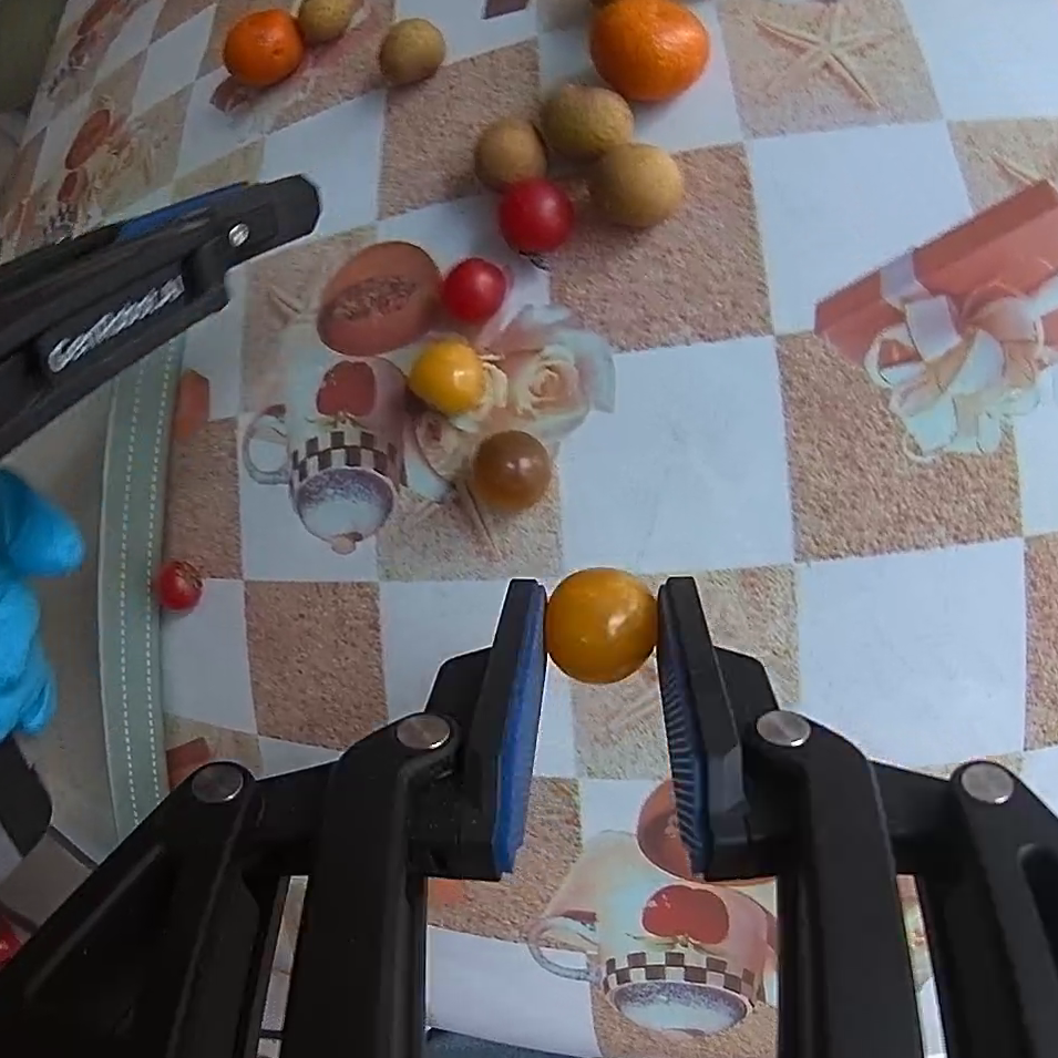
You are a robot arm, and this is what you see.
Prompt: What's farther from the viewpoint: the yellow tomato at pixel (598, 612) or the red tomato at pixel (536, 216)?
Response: The red tomato

